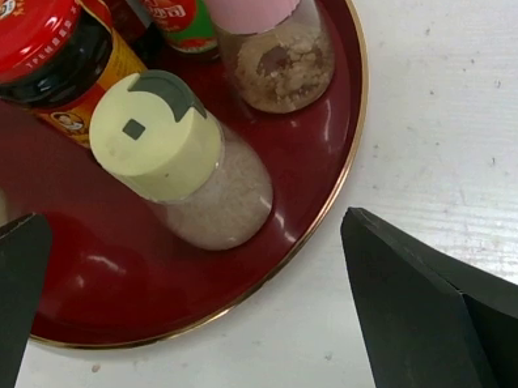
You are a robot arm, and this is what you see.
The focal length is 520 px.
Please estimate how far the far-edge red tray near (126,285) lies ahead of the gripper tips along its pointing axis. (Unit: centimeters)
5.4cm.

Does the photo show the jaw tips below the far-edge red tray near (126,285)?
No.

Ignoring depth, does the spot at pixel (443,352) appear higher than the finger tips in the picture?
No.

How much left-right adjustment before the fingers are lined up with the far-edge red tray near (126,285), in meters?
From here, 0.044m to the left.

